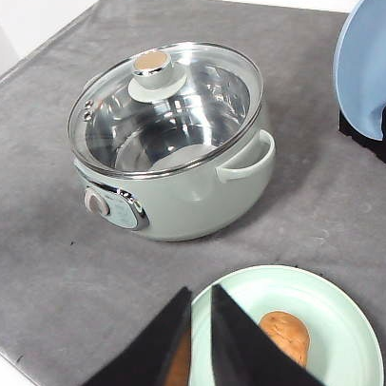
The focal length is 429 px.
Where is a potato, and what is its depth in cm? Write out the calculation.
Position in the image: (285, 336)
Opposite edges: (268, 313), (307, 352)
Size in pixels = √((307 − 268)² + (352 − 313)²) = 55 px
Actual size ≈ 5.1 cm
Distance from the camera = focal length × actual size / size in pixels = 429 × 5.1 / 55 = 39.8 cm
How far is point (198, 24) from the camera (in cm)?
89.8
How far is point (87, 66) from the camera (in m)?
0.88
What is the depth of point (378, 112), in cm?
55.4
